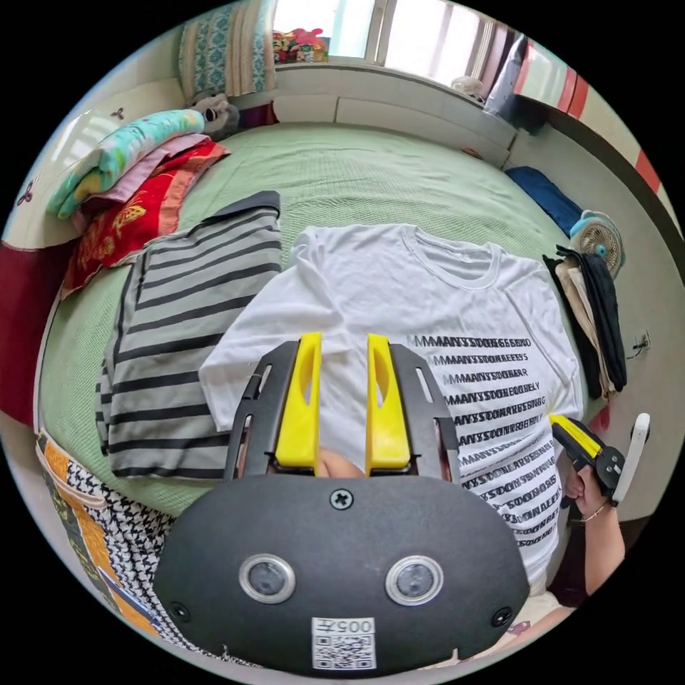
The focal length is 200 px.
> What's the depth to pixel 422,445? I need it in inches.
Approx. 2.6 inches
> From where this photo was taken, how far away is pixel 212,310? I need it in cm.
Approx. 19.4 centimetres
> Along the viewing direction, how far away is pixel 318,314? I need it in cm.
Approx. 21.7 centimetres
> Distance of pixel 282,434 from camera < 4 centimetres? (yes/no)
No
